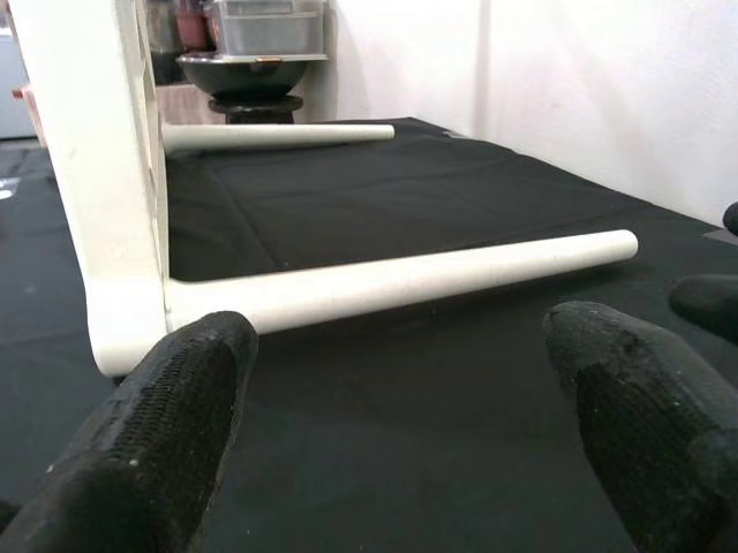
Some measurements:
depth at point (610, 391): 8cm
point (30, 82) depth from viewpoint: 20cm
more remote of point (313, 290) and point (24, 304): Point (24, 304)
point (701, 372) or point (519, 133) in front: Point (701, 372)
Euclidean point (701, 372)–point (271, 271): 34cm
